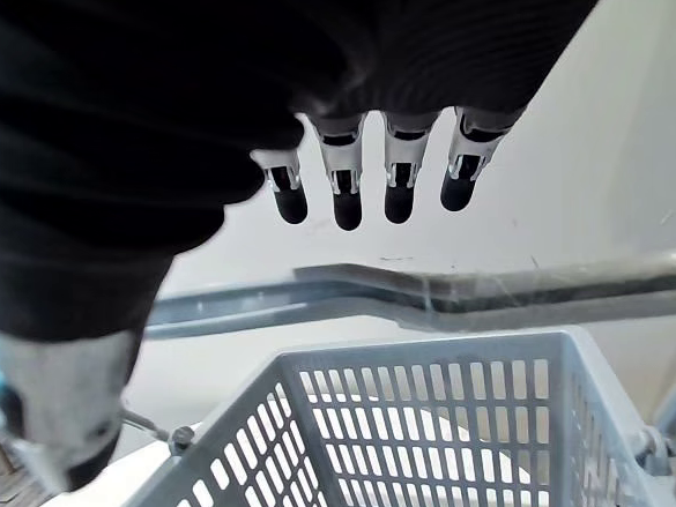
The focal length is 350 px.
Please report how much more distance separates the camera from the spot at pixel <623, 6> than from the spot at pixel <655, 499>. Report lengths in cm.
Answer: 25.2 cm.
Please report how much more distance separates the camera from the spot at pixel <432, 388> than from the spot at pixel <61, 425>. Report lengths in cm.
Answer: 21.0 cm.
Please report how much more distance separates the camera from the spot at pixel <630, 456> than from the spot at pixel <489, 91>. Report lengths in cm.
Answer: 7.5 cm.
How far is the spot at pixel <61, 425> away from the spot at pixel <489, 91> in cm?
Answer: 13.1 cm.
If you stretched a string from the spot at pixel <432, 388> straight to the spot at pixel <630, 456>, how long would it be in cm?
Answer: 15.5 cm.
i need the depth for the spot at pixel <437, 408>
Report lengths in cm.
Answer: 30.3 cm.
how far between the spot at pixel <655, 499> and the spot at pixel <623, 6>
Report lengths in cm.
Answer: 48.0 cm.
